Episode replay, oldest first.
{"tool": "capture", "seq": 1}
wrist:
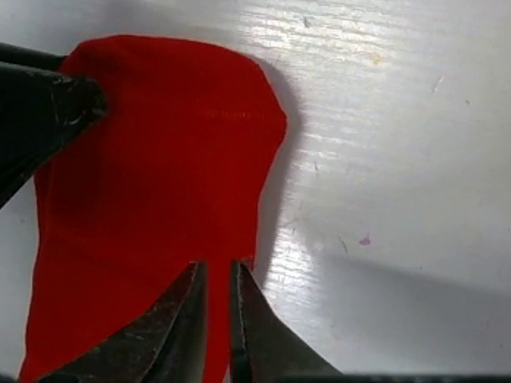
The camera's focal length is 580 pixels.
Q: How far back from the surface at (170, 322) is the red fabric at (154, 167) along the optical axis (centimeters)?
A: 8.4
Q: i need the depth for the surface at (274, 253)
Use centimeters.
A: 18.5
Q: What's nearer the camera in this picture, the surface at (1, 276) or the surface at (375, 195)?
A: surface at (375, 195)
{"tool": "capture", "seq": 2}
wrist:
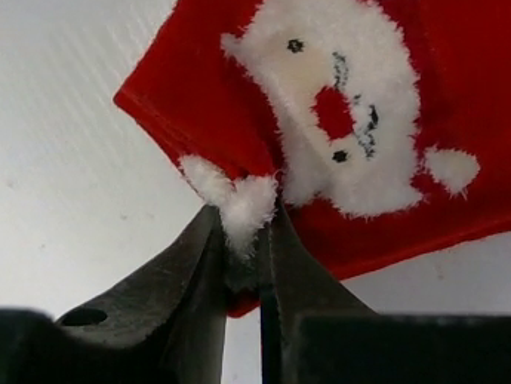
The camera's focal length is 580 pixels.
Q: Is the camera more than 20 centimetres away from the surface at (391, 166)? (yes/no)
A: No
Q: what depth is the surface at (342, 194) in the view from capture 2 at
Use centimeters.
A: 13.6
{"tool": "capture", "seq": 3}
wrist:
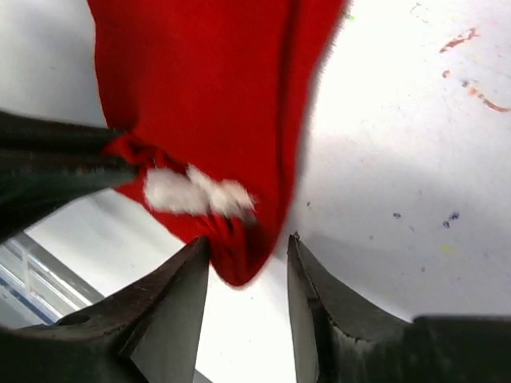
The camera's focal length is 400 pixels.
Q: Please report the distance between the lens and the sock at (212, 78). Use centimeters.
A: 12.8
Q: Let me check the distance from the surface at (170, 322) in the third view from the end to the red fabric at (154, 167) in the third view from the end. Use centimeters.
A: 9.1
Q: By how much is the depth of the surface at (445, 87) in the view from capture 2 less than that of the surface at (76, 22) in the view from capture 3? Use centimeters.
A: 3.2
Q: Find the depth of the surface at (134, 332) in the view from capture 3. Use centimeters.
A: 7.0
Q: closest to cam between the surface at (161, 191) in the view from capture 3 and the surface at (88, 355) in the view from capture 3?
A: surface at (88, 355) in the view from capture 3
